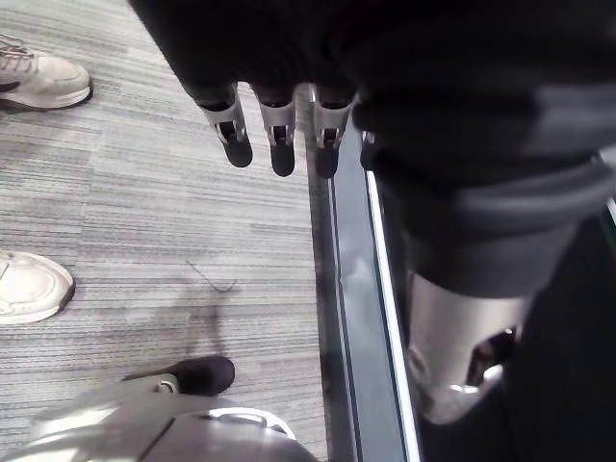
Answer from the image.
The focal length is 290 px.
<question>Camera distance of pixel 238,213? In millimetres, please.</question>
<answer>637</answer>
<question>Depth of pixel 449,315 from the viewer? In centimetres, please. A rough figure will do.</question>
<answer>8</answer>
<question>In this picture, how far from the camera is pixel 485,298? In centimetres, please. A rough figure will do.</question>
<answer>8</answer>
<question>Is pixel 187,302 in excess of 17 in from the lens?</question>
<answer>Yes.</answer>
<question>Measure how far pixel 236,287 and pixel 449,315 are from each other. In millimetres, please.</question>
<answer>540</answer>
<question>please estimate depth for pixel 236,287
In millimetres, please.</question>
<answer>579</answer>
